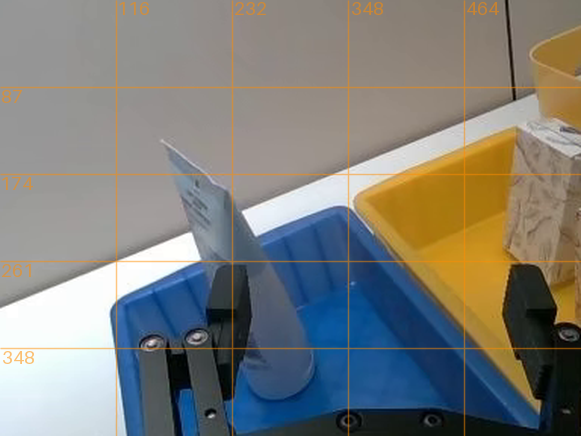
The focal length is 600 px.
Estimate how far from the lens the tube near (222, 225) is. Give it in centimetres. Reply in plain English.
It's about 28.2 cm away.
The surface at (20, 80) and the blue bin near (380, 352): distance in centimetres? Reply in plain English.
That's roughly 31.8 cm.
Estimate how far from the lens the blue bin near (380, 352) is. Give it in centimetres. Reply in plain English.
38.4 cm from the camera.
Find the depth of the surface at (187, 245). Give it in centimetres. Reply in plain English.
The surface at (187, 245) sits about 53.9 cm away.
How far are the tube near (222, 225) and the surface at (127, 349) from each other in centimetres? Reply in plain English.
Estimated: 14.0 cm.
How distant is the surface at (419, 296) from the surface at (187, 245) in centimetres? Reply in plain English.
It's about 26.1 cm.
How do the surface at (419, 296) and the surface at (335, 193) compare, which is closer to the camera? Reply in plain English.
The surface at (419, 296).
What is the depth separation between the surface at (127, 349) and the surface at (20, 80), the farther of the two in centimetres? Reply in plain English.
Estimated 6.7 cm.
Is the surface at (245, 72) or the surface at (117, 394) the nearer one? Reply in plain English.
Closer: the surface at (117, 394)
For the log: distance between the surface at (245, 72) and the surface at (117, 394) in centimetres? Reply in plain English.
I'd say 26.8 cm.
